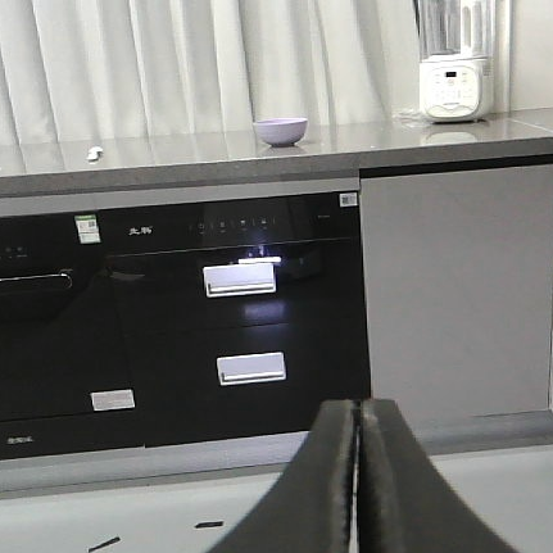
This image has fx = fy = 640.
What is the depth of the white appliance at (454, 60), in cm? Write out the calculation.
Physical size ≈ 18.8 cm
Opposite edges: (421, 60), (492, 60)
Size in pixels = 492 - 421 = 71 px
Distance = focal length * physical size / size in pixels = 640 * 18.8 / 71 = 169.5 cm
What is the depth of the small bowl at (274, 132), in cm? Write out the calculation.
Physical size ≈ 11.5 cm
Opposite edges: (255, 132), (304, 132)
Size in pixels = 304 - 255 = 49 px
Distance = focal length * physical size / size in pixels = 640 * 11.5 / 49 = 150.2 cm
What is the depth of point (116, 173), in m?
1.38
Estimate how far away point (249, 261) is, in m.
1.49
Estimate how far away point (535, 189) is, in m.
1.46
